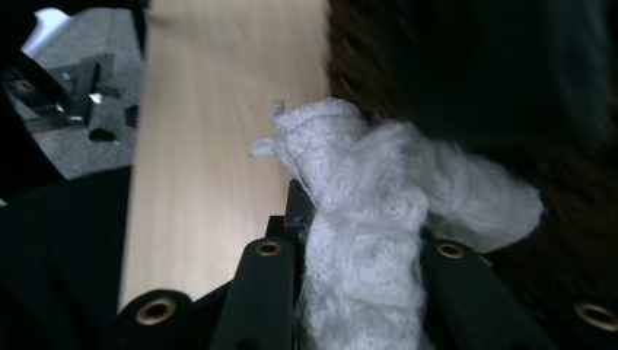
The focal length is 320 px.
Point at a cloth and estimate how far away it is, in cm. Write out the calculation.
Position in the image: (365, 210)
Edge pixels: (306, 241), (526, 182)
Apparent size = sqrt((526 - 306)**2 + (241 - 182)**2) = 228 px
Actual size ~ 5.3 cm
Depth = focal length * actual size / apparent size = 320 * 5.3 / 228 = 7.4 cm
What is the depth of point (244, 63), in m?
0.20
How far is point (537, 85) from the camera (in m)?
0.04
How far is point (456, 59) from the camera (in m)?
0.04
